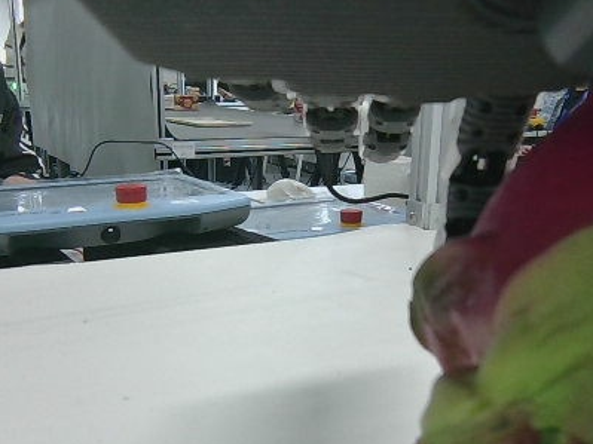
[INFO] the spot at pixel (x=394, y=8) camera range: 8.2 centimetres
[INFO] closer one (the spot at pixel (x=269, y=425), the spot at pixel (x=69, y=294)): the spot at pixel (x=269, y=425)
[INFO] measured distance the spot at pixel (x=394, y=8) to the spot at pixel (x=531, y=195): 4.2 centimetres
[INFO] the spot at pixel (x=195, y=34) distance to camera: 8.8 centimetres
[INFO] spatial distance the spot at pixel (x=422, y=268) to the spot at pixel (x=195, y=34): 6.2 centimetres
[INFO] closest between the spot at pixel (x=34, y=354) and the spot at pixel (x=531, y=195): the spot at pixel (x=531, y=195)
